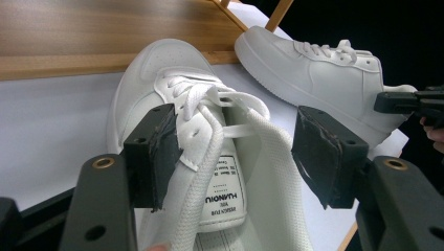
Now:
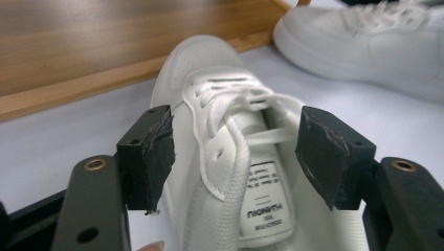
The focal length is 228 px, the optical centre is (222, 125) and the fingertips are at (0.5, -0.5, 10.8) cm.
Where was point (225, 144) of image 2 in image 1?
[201, 126]
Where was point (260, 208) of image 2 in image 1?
[217, 195]
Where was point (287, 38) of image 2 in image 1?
[247, 48]
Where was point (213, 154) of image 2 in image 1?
[188, 133]
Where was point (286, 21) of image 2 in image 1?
[247, 34]
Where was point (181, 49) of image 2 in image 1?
[154, 47]
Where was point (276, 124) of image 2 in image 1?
[237, 121]
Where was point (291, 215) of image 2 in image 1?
[244, 205]
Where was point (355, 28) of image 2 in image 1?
[301, 51]
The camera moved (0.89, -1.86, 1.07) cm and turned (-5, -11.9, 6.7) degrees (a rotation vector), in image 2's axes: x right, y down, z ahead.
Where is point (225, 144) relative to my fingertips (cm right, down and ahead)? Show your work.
Same point in image 1: (201, 126)
Lens distortion: small
Without the rotation = (201, 126) rotated by (5, 11.9, -6.7) degrees = (248, 106)
Parallax in y = 106 − 144 = -38 px
Pixels from centre = 106 − 125 = -19 px
Depth = (focal length × move down − pixels from centre × move ahead) / parallax = (228 × (-1.86) − (-19) × 1.07) / (-38) = (-424.08 − (-20.33)) / (-38) = -403.75 / (-38) = 10.6 cm
Right of the camera = (x − centre x) × depth / focal length = (225 − 222) × 10.6 / 228 = 0.1 cm
Down from the camera = (y − centre y) × depth / focal length = (144 − 125) × 10.6 / 228 = 0.9 cm
Offset = (right, down, depth) − fingertips = (0.1, 0.9, 10.6) − (0.5, -0.5, 10.8) = (-0.4, 1.4, -0.2) cm
Would closing now pinch that exact spot? maybe
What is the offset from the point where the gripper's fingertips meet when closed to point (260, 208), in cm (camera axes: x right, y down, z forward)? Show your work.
Same point in image 1: (217, 195)
Lens distortion: small
Without the rotation = (217, 195) rotated by (5, 11.9, -6.7) degrees = (271, 172)
Parallax in y = 172 − 208 = -36 px
Pixels from centre = 172 − 125 = 47 px
Depth = (focal length × move down − pixels from centre × move ahead) / parallax = (228 × (-1.86) − 47 × 1.07) / (-36) = (-424.08 − 50.29) / (-36) = -474.37 / (-36) = 13.2 cm
Right of the camera = (x − centre x) × depth / focal length = (260 − 222) × 13.2 / 228 = 2.2 cm
Down from the camera = (y − centre y) × depth / focal length = (208 − 125) × 13.2 / 228 = 4.8 cm
Offset = (right, down, depth) − fingertips = (2.2, 4.8, 13.2) − (0.5, -0.5, 10.8) = (1.7, 5.3, 2.4) cm
Would closing now pinch that exact spot? no
